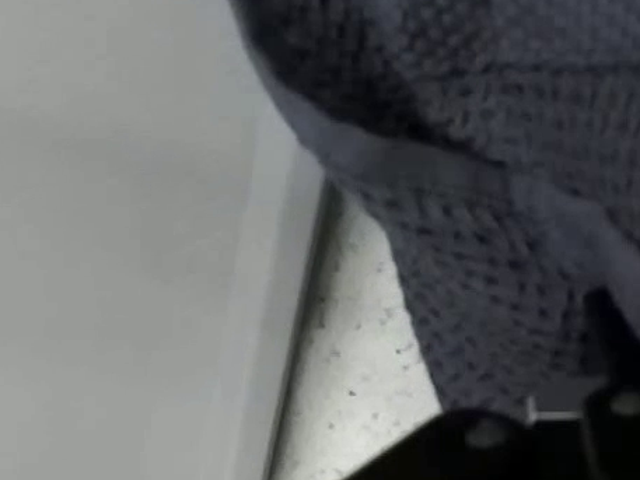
need distance the spot at pixel (363, 246) to the dark grey cloth near (633, 80)
A. 55.5 centimeters B. 14.1 centimeters C. 28.0 centimeters D. 7.1 centimeters
B
need distance the spot at pixel (502, 27) to the spot at pixel (206, 360)
A. 4.1 centimeters B. 2.0 centimeters C. 17.0 centimeters D. 8.3 centimeters
C
need distance the spot at pixel (523, 73) to the spot at pixel (58, 462)
A. 22.9 centimeters B. 67.4 centimeters C. 39.3 centimeters D. 115.6 centimeters
A
need distance the spot at pixel (32, 107) to the spot at pixel (429, 108)
A. 14.0 centimeters B. 6.7 centimeters C. 3.2 centimeters D. 1.6 centimeters
A
Guess how far the spot at pixel (206, 360) is from the lens.
A. 29.9 centimeters B. 17.9 centimeters C. 50.0 centimeters D. 83.5 centimeters
A
